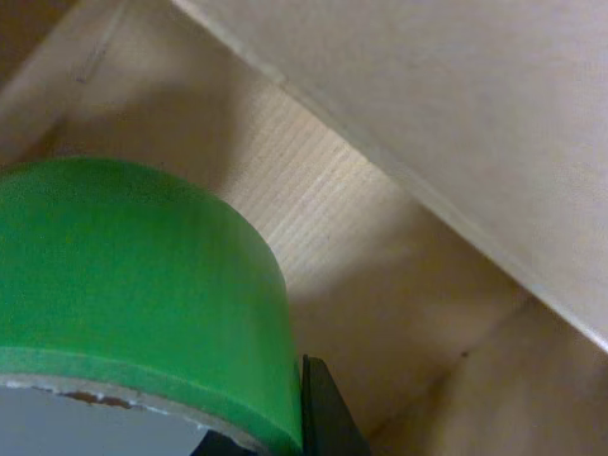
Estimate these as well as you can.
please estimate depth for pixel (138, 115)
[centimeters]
Roughly 14.1cm

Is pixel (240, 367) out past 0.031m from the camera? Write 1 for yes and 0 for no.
1

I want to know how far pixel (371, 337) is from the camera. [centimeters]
Roughly 17.5cm

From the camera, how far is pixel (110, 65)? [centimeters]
Roughly 13.5cm

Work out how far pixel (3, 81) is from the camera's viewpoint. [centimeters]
Roughly 13.1cm

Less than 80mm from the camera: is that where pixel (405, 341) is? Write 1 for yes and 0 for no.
0

